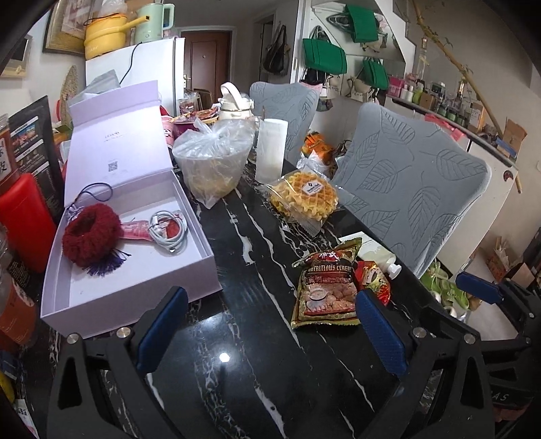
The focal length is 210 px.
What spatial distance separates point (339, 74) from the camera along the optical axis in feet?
4.953

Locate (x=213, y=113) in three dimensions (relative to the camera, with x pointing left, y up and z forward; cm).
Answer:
(14.1, 29.4, 45.7)

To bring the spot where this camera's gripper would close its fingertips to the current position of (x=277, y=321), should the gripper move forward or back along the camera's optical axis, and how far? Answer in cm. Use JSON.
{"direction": "forward", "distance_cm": 7.3}

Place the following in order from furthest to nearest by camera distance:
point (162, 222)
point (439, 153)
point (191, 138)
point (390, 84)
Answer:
point (390, 84)
point (439, 153)
point (191, 138)
point (162, 222)

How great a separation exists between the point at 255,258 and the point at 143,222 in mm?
182

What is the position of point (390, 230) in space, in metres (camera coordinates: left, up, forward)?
(-0.320, -0.006, 0.485)

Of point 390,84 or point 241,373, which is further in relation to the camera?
point 390,84

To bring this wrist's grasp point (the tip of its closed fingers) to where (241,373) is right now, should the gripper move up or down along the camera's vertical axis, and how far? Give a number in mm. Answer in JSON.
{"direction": "down", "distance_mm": 100}

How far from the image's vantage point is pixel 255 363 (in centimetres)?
16.7

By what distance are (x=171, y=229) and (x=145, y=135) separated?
8.33 inches

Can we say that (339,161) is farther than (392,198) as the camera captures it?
Yes

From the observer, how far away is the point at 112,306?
0.490 ft

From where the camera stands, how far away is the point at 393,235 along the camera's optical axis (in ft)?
1.557

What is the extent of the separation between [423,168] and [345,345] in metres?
0.482

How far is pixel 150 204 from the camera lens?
1.086 ft

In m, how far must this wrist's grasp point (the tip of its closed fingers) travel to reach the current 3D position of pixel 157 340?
0.078

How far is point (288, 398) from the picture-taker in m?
0.141

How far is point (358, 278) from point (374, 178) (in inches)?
16.93

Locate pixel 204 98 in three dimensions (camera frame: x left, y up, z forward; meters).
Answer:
(0.359, 0.723, 0.949)

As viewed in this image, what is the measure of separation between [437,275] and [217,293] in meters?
1.553

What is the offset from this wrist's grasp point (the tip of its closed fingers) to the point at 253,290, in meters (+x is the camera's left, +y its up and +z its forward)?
(0.019, -0.037, 0.101)

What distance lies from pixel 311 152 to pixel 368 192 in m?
1.486

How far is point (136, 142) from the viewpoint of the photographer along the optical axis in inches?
12.29

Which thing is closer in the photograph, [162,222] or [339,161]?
[162,222]

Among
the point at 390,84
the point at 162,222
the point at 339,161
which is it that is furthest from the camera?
the point at 339,161

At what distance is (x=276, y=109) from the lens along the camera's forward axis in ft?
2.322

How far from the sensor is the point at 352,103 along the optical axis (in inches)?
74.70
